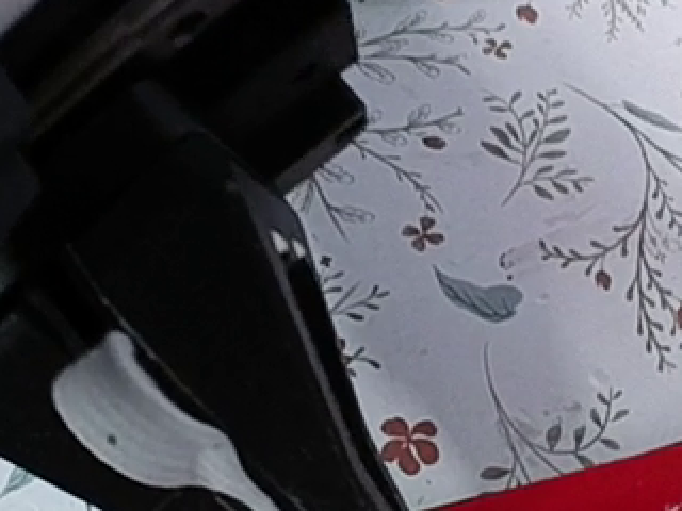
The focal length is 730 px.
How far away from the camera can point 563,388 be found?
0.631ft

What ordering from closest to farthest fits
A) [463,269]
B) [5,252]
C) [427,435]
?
1. [5,252]
2. [427,435]
3. [463,269]

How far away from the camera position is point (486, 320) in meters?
0.207

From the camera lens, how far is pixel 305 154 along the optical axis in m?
0.124

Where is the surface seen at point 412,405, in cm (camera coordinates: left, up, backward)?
(-2.0, -4.1, -19.6)

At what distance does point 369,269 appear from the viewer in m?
0.222

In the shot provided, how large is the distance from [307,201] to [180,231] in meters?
0.163

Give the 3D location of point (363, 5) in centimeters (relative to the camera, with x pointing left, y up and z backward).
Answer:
(-1.1, 10.6, -29.6)

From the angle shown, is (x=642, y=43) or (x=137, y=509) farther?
(x=642, y=43)

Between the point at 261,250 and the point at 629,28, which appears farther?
the point at 629,28

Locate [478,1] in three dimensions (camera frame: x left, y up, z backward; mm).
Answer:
(-59, 106, -289)

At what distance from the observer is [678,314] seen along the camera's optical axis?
0.656 feet

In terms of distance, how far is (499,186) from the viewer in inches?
9.18

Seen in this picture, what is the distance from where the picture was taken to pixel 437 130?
250 mm

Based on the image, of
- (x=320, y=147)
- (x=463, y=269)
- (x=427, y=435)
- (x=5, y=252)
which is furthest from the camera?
(x=463, y=269)

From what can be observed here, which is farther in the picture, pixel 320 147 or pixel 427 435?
pixel 427 435

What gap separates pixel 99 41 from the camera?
0.083 m

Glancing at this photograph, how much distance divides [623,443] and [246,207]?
0.475 feet

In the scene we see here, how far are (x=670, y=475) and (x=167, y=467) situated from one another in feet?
0.307

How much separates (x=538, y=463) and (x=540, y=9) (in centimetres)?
18.6

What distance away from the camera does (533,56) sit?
26.6 centimetres

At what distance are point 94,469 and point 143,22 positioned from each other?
56 mm

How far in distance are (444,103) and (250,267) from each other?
192 mm
